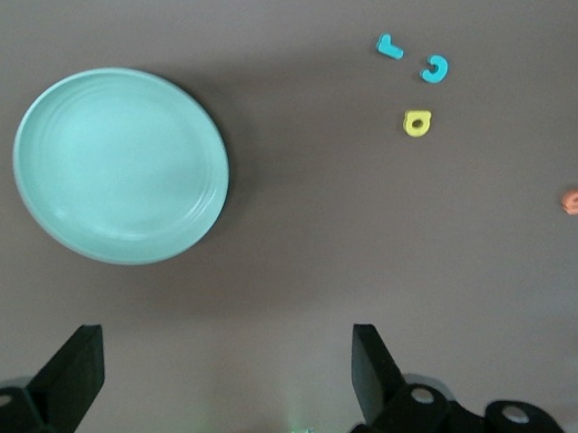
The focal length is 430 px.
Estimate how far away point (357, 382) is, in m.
0.14
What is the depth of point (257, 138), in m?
0.43
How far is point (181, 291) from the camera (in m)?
0.49
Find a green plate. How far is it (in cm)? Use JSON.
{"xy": [121, 161], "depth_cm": 42.2}
